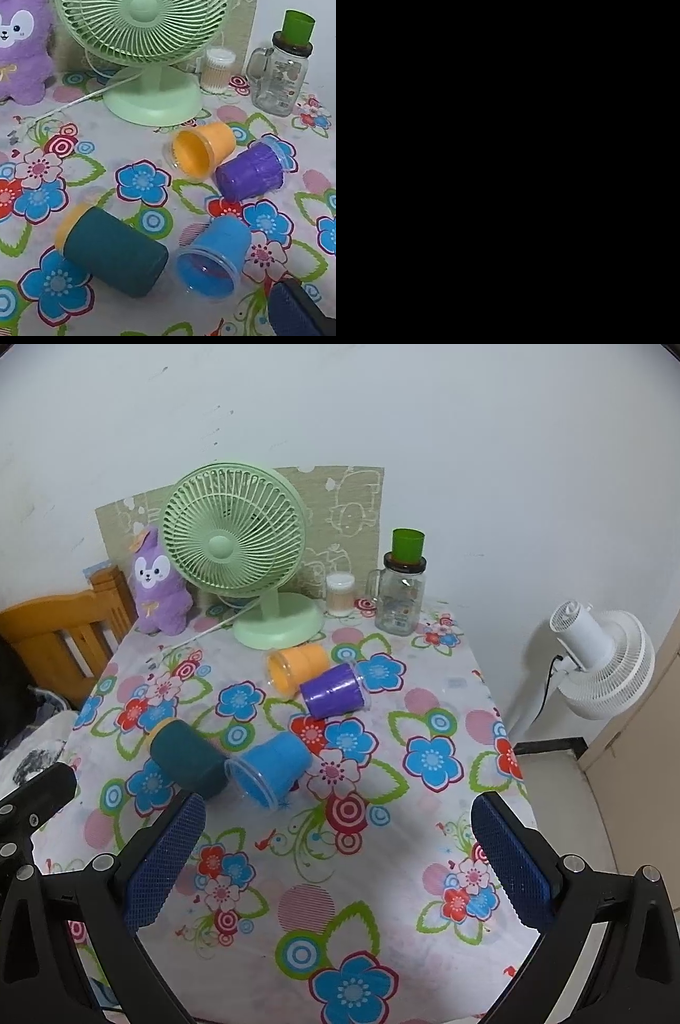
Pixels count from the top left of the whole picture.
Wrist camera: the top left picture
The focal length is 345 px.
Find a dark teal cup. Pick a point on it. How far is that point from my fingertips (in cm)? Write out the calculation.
Where the fingertips would meet: at (121, 265), depth ≈ 13.1 cm
Dark teal cup: at (117, 254), depth ≈ 33.9 cm
Ahead = object depth - fingertip depth = 33.9 - 13.1 = 20.8 cm
Right of the fingertips ≈ -0.5 cm
Down from the fingertips ≈ 4.4 cm
Distance = √(ahead² + right² + down²) = √(20.8² + (-0.5)² + 4.4²) = 21.3 cm
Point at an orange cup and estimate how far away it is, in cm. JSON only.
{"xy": [204, 145], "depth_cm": 42.9}
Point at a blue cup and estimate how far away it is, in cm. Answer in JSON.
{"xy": [212, 257], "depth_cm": 30.8}
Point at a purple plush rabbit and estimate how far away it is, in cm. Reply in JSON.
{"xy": [16, 41], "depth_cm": 51.4}
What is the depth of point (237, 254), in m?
0.329
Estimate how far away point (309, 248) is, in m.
0.398
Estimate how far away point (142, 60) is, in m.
0.448
